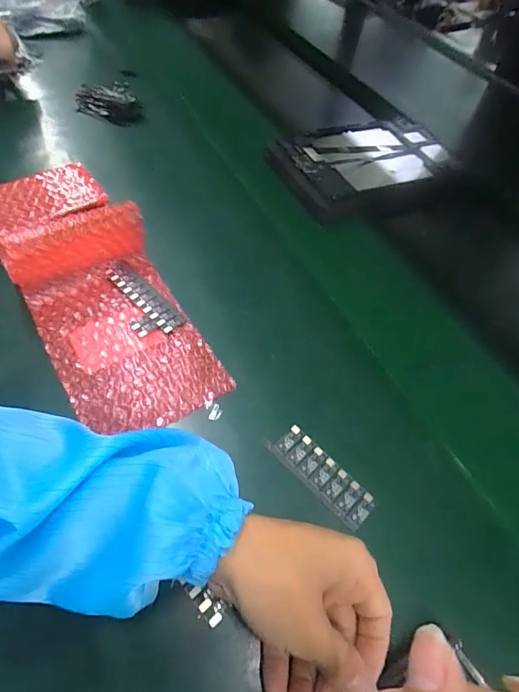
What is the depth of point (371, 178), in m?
0.564
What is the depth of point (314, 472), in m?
0.306
